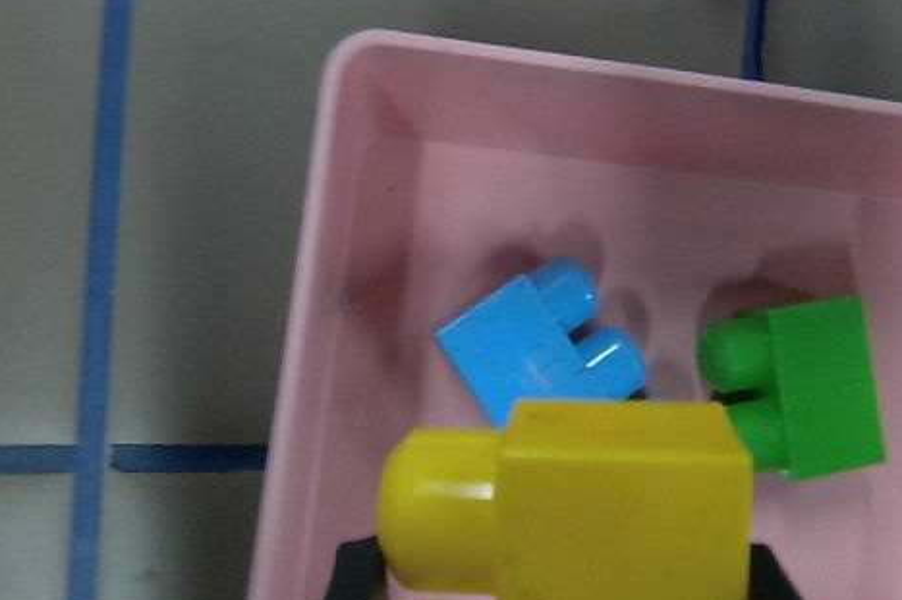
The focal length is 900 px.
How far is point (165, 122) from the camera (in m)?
0.335
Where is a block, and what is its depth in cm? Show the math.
Position in the image: (789, 371)
Edges: (777, 310), (804, 477)
Size in pixels = √((804 - 777)² + (477 - 310)²) = 169 px
True size ≈ 6.2 cm
Depth = focal length × true size / size in pixels = 900 × 6.2 / 169 = 33.0 cm
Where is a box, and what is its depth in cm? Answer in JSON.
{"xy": [711, 197], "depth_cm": 36.2}
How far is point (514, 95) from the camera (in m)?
0.279
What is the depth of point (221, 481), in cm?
33.3
